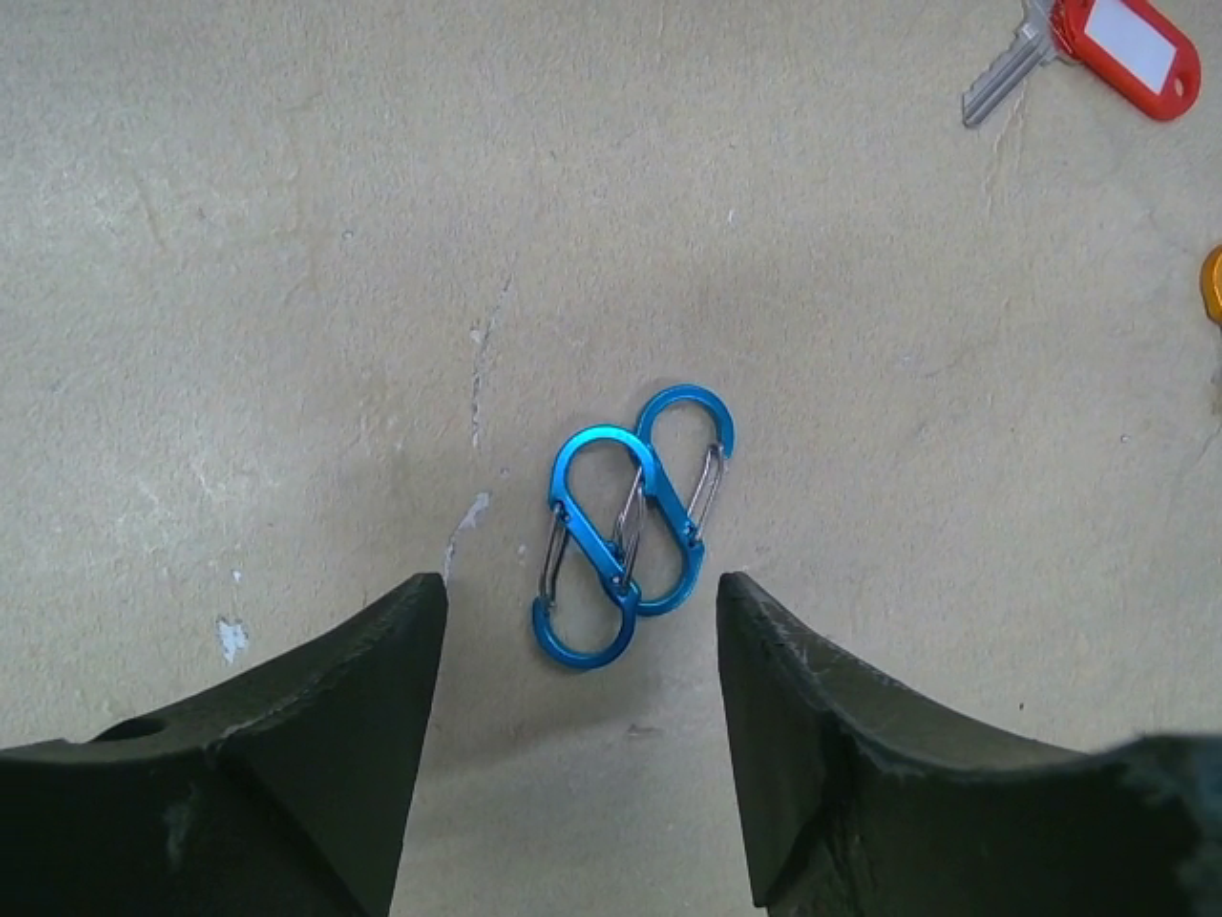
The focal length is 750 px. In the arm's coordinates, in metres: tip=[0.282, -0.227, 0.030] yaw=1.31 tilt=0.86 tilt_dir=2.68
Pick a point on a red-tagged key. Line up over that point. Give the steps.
Red-tagged key: pixel (1121, 39)
Spot straight below the gripper: (567, 579)
Gap right in the picture ≈ 0.142 m
Gap up in the picture ≈ 0.135 m
Picture right, in the arm's axes = (cos(yaw), sin(yaw)) = (cos(1.31), sin(1.31)) = (0.258, 0.966)
Picture up, in the arm's axes = (-sin(yaw), cos(yaw)) = (-0.966, 0.258)
Move = gap right × picture right + gap up × picture up = 0.142 × (0.258, 0.966) + 0.135 × (-0.966, 0.258) = (-0.094, 0.172) m
Goal = tip + move = (0.282, -0.227) + (-0.094, 0.172) = (0.188, -0.055) m
Distance to move = √((-0.094)² + 0.172²) = 0.196 m
Lined up already (within 0.02 m)? 0.196 ≥ 0.02, so no
